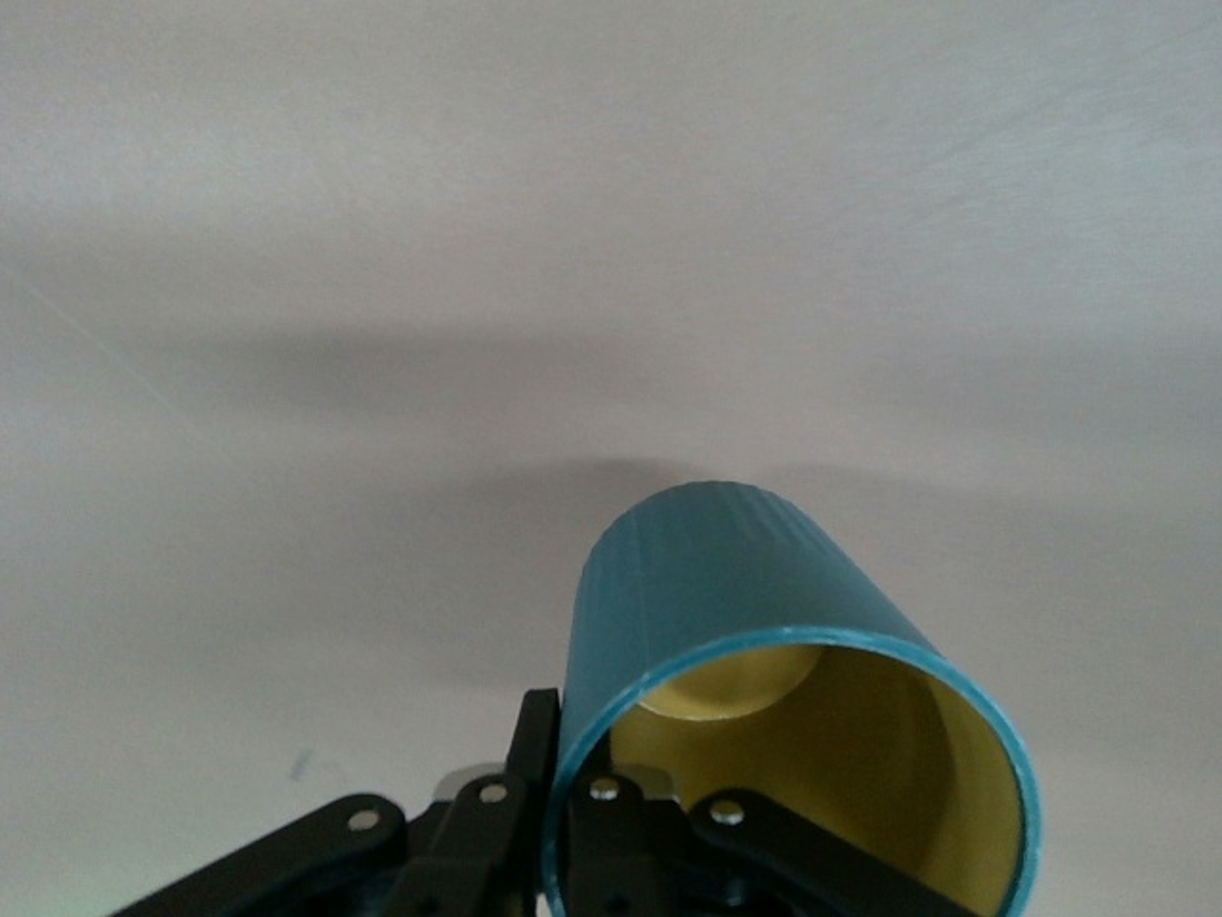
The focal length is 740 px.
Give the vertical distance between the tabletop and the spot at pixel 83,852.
~0.0 cm

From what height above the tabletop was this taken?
~25.6 cm

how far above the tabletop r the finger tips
~11.9 cm

